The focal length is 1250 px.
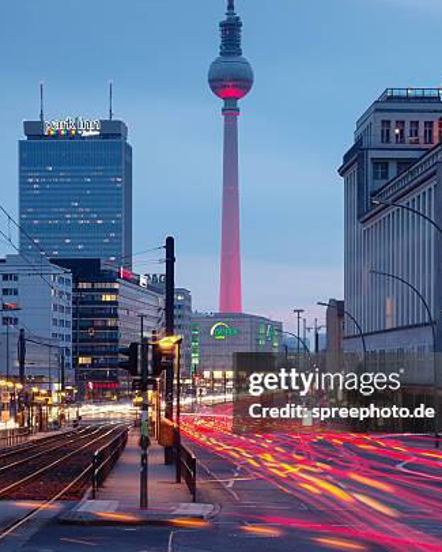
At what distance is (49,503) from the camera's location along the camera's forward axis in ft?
114

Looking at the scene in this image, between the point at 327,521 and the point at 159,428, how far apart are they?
48442mm

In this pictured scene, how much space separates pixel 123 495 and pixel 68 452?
3599cm

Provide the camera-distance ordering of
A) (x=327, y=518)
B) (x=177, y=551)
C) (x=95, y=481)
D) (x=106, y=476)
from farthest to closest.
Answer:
1. (x=106, y=476)
2. (x=95, y=481)
3. (x=327, y=518)
4. (x=177, y=551)

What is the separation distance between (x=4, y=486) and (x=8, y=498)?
5852mm

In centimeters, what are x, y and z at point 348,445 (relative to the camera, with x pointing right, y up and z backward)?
(774, -1025, -7583)

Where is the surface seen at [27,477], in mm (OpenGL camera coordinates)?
(-7282, -7617, -47448)

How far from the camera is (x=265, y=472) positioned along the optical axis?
49245mm

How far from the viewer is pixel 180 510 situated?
3119 cm

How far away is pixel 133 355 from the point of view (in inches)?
1256

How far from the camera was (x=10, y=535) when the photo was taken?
85.4ft

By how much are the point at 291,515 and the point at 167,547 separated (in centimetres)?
756

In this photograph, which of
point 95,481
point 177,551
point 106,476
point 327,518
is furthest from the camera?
point 106,476

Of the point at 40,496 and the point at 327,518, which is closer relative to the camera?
the point at 327,518

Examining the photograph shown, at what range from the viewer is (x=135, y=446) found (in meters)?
77.7

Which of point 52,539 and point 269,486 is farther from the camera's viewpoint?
point 269,486

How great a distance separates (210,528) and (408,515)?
5.92 meters

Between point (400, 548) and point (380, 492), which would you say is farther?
point (380, 492)

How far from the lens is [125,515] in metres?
29.7

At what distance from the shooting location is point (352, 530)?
1080 inches

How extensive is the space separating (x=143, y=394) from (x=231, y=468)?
69.7ft

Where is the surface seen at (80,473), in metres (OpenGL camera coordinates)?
(-5.54, -7.82, -49.71)

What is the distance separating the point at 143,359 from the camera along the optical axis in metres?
32.1
